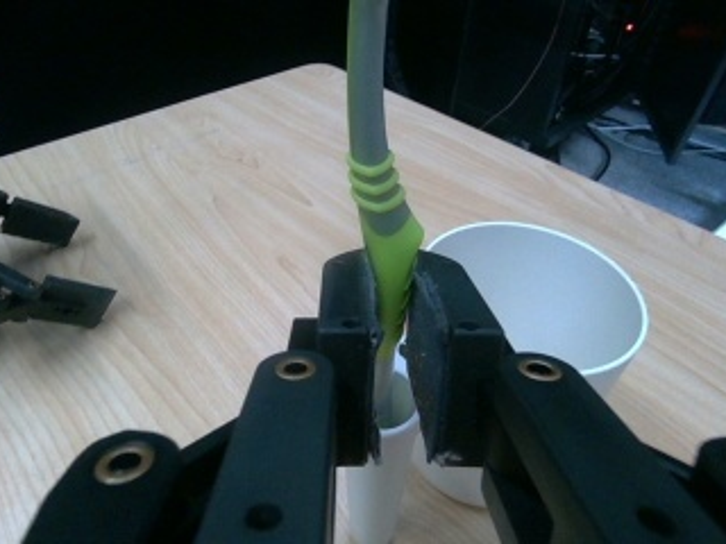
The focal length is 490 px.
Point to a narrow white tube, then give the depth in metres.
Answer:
[382,481], 0.150 metres

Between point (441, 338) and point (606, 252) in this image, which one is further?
point (606, 252)

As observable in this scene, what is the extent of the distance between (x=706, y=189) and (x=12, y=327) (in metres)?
1.870

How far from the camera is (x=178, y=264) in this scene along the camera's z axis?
320mm

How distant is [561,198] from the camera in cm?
39.1

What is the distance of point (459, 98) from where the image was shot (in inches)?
66.24

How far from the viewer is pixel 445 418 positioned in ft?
0.259

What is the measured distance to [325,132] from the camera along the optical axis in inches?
18.25

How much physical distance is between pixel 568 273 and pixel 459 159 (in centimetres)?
25.5

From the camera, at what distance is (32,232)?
311 mm

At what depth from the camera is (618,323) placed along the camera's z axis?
0.177m

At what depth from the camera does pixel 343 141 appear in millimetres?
452

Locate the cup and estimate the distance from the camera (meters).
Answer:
[552,295], 0.204 meters

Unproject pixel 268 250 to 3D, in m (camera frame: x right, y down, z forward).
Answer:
(-0.064, -0.015, 0.333)

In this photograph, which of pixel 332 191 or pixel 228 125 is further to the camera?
pixel 228 125

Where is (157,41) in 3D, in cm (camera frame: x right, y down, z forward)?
(-34.1, -38.2, 79.7)

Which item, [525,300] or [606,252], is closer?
[525,300]

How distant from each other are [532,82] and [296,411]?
165.3 centimetres

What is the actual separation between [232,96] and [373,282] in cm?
49.1
